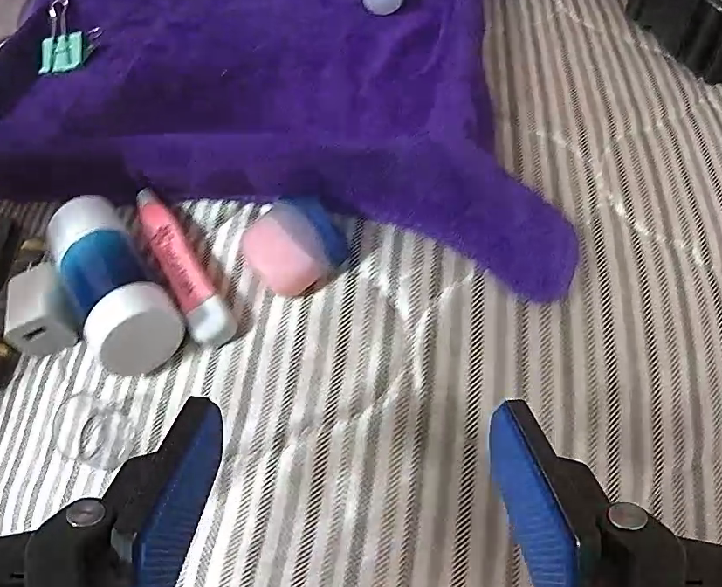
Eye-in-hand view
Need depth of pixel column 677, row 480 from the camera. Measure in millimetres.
147 mm.

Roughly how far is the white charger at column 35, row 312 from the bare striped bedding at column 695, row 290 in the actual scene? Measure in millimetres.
261 mm.

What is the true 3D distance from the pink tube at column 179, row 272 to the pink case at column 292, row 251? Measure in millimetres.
48 mm.

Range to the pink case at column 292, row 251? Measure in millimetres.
194 mm.

